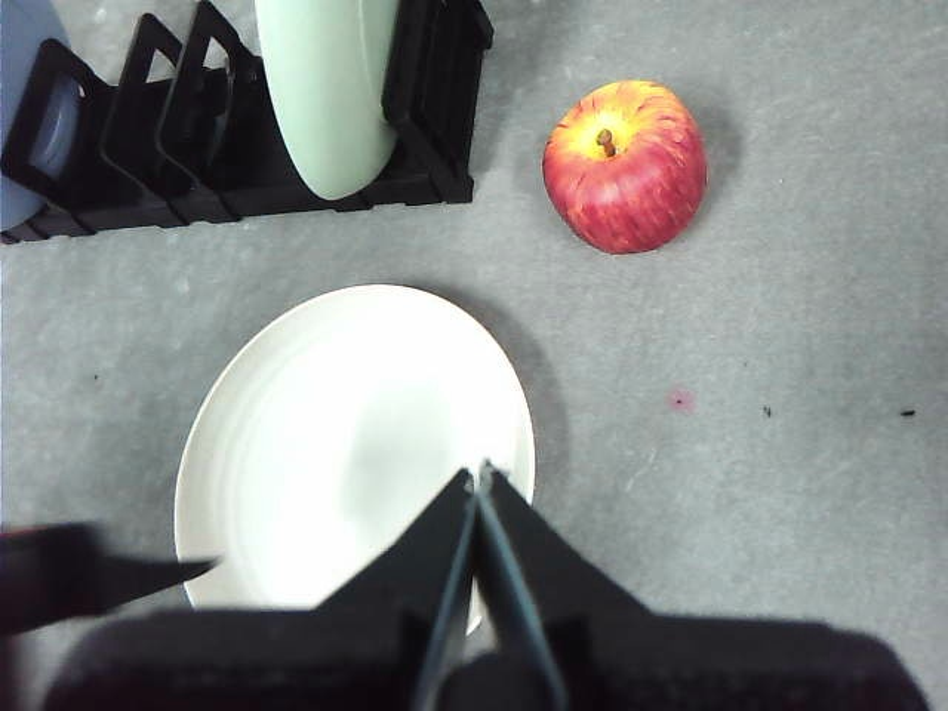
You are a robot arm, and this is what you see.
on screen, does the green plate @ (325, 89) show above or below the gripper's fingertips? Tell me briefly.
The green plate @ (325, 89) appears above the gripper's fingertips in the 2D image.
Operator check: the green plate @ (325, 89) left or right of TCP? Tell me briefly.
Relative to my fingers, the green plate @ (325, 89) is on my left.
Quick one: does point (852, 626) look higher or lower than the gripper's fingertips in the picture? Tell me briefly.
In the picture, point (852, 626) appears lower than the gripper's fingertips.
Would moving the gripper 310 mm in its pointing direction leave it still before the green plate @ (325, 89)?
No
